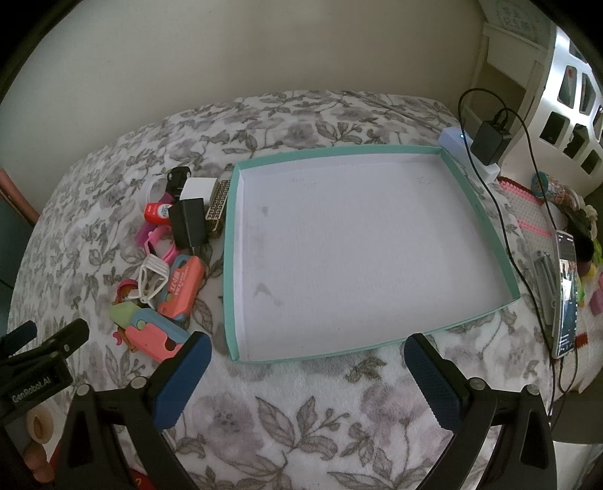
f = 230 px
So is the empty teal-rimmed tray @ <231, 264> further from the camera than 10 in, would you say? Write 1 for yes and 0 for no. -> 0
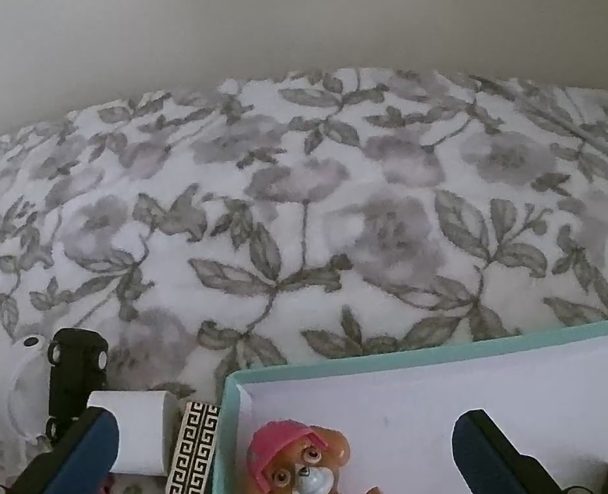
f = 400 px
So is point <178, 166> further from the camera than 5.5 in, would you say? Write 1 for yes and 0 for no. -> 1
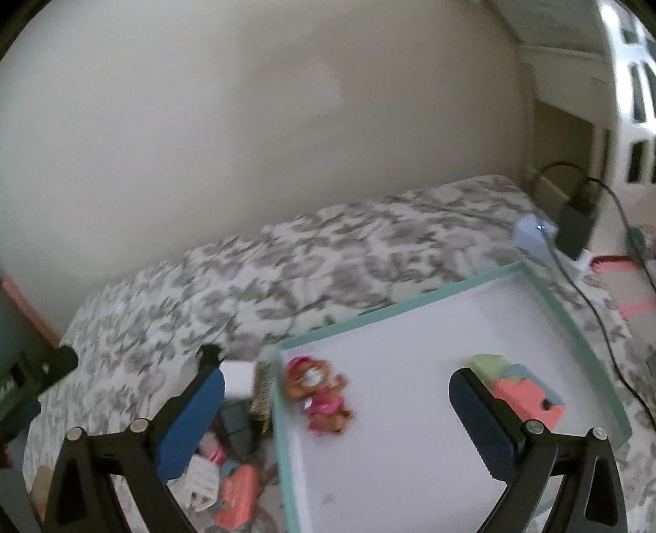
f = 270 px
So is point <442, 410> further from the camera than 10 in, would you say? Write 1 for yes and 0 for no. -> 0
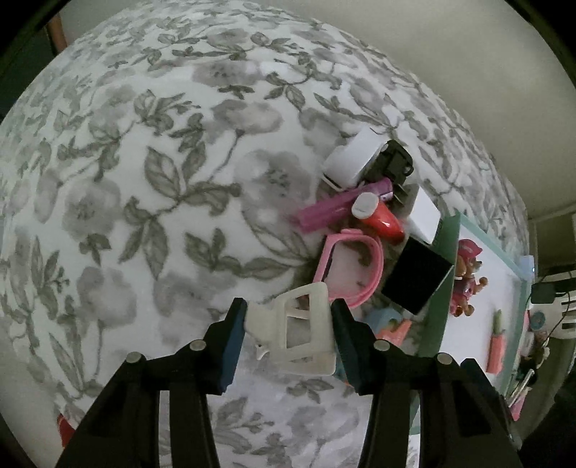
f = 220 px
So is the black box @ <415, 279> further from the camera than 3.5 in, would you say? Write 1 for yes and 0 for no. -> 1
